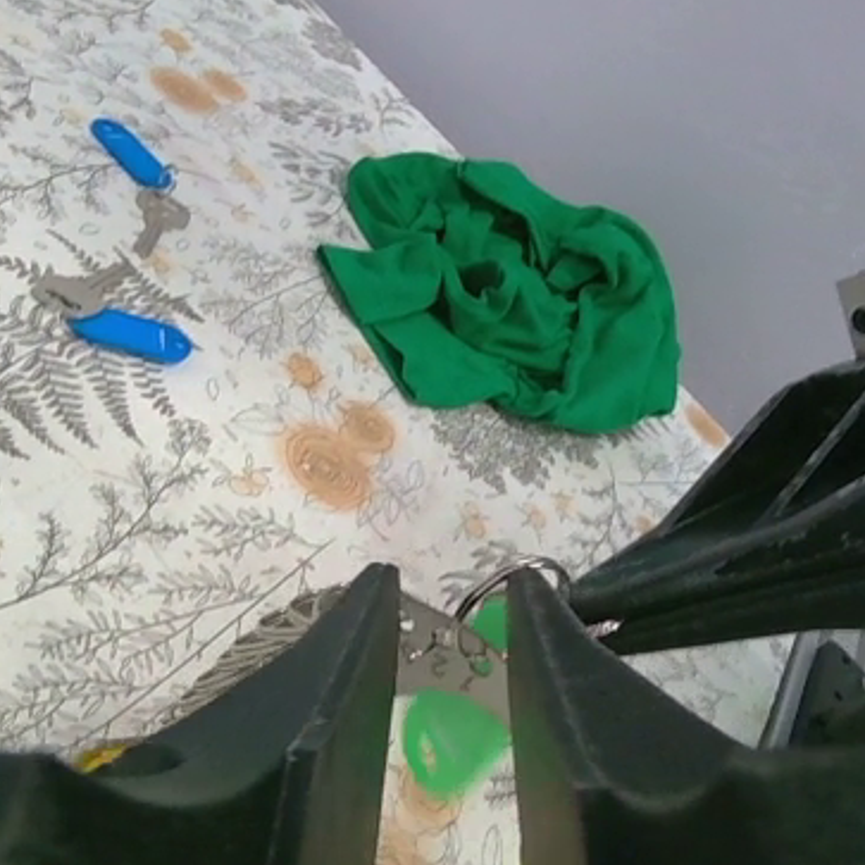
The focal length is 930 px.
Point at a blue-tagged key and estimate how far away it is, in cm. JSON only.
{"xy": [113, 134], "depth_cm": 44.3}
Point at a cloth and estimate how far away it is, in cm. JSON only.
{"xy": [520, 301], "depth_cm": 51.7}
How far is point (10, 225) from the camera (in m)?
0.368
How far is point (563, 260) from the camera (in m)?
0.583
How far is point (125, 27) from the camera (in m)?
0.523
